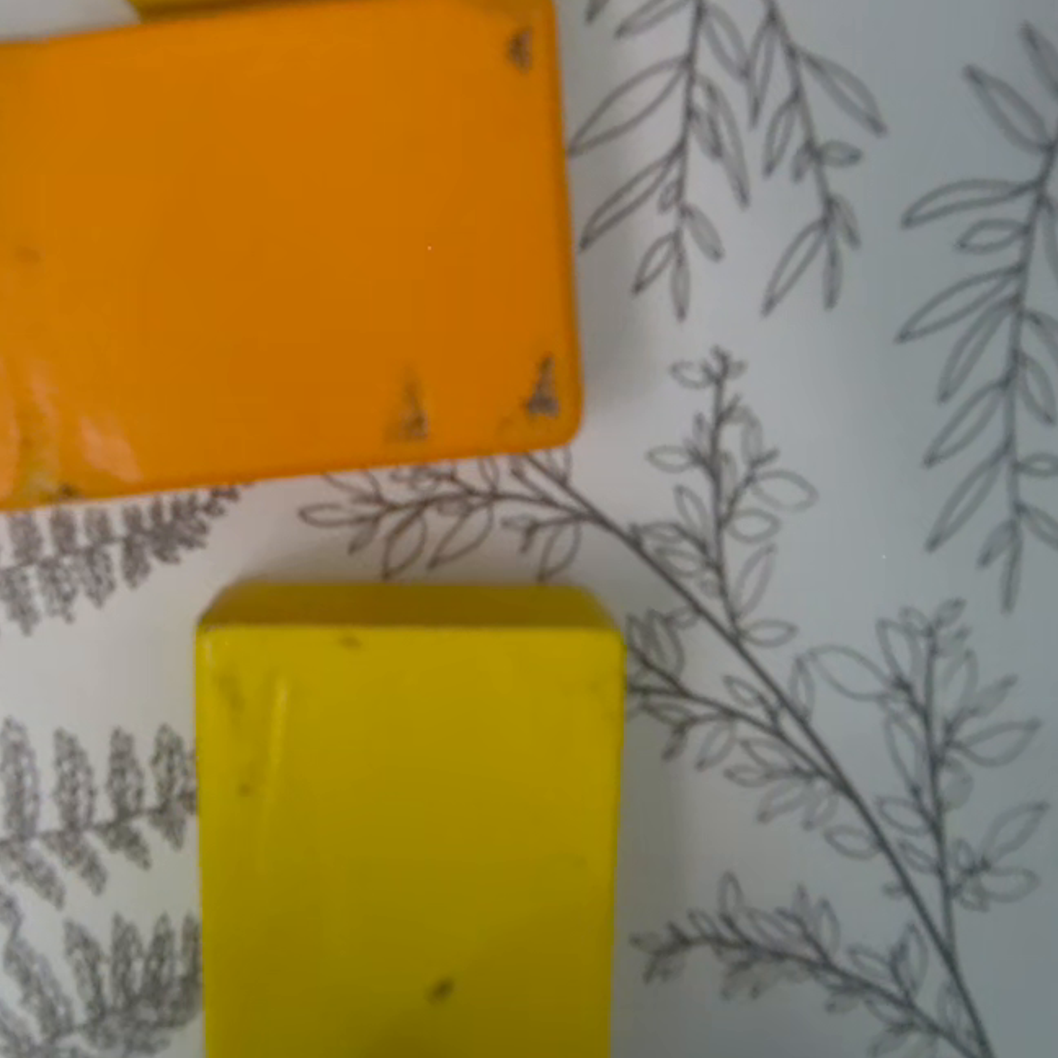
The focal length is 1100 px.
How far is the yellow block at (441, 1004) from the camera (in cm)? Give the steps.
True span: about 2.9 cm
Edges: (204, 1004), (609, 1004)
Span in the image = 609 - 204 = 405 px
Depth = focal length * true span / span in the image = 1100 * 2.9 / 405 = 7.9 cm
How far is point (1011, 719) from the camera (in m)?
0.091
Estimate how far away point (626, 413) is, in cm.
8.6
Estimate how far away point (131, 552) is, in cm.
8.7
